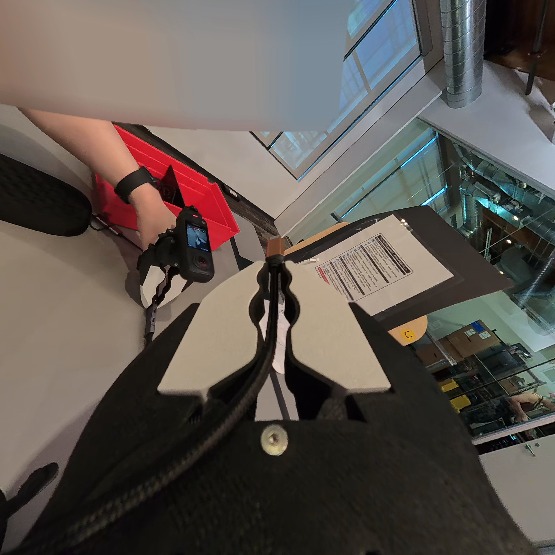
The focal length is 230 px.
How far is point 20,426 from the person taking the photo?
9.09 inches

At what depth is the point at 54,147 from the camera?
1.555ft

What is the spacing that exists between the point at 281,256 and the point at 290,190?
3.751 m

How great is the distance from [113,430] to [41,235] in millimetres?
449

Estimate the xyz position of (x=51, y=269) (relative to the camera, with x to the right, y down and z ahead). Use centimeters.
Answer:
(-32.7, -1.2, 33.7)

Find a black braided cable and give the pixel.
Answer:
[270,315]

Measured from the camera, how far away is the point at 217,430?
5.2 centimetres

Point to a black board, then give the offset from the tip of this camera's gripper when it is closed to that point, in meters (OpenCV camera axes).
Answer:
(462, 254), offset (0.424, -0.045, 0.386)

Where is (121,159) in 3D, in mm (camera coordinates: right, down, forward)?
(-234, -178, 350)

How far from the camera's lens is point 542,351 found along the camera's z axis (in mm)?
4294

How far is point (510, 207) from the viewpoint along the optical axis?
3.400 meters

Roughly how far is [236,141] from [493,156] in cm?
276.8

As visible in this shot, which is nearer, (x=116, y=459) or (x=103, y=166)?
(x=116, y=459)

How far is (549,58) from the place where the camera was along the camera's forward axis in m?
2.303

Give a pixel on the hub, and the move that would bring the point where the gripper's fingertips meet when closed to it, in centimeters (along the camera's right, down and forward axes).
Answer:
(149, 323), offset (-20.8, 8.2, 23.7)

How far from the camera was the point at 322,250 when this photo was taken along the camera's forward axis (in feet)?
1.990

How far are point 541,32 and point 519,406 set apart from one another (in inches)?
157.76

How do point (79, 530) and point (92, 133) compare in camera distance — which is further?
point (92, 133)

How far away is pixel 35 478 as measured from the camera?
21.8cm

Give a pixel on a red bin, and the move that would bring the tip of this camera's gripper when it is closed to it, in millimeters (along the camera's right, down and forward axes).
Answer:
[192,195], offset (-258, -243, 563)

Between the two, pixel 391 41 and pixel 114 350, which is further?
pixel 391 41
